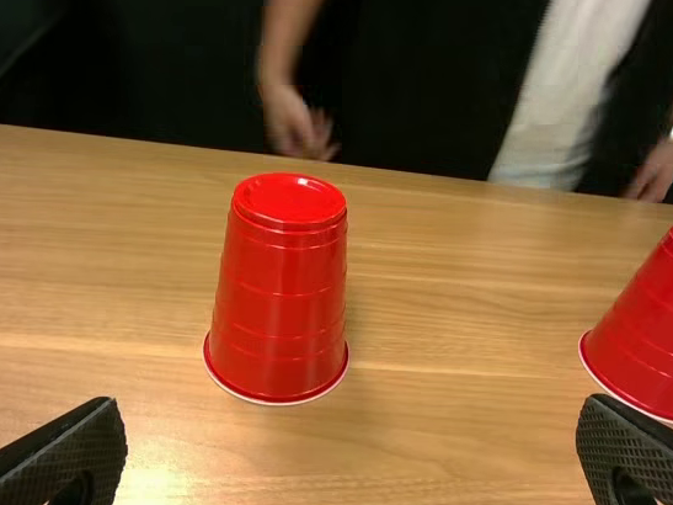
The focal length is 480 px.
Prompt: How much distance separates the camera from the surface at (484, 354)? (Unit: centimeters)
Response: 34.7 centimeters

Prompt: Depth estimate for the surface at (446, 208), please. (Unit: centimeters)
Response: 54.9 centimeters

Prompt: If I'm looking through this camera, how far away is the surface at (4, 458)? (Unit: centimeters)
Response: 6.3 centimeters

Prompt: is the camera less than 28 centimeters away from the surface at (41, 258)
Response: no

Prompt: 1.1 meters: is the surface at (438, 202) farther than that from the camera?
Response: no

